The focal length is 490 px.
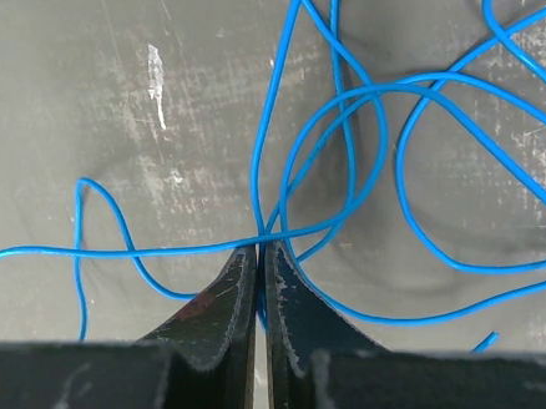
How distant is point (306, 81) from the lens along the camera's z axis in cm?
13.9

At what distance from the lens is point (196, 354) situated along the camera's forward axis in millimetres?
70

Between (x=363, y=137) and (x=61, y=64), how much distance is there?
101mm

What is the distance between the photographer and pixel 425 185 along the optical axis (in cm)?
14.4

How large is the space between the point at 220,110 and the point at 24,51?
0.231 ft

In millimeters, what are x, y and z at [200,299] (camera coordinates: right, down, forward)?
(-15, 19, 98)

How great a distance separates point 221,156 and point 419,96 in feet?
0.209

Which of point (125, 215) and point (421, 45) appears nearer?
point (421, 45)

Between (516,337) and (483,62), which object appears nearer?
(483,62)

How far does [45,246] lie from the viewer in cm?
19.7

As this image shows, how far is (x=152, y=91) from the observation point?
0.504ft

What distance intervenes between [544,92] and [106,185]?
14.1 cm

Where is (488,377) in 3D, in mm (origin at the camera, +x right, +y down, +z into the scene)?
(14, 12, 33)

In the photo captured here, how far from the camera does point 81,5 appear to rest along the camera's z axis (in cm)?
14.7

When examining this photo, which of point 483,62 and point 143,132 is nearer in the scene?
point 483,62

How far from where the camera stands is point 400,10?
0.408 ft

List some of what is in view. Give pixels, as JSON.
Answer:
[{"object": "blue cable", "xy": [438, 92]}]

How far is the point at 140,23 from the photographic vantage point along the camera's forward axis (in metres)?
0.145
